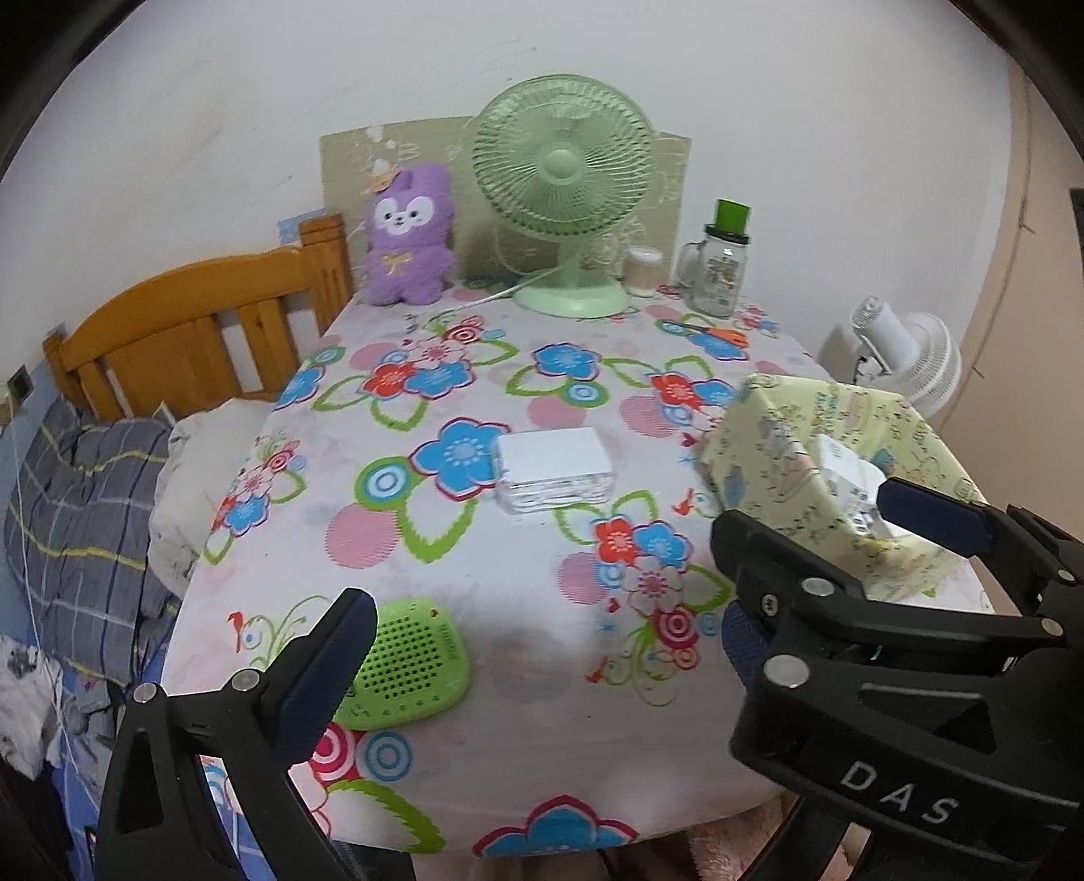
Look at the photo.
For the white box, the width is 5.8 centimetres.
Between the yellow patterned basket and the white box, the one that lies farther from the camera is the white box.
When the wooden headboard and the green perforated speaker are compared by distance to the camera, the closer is the green perforated speaker.
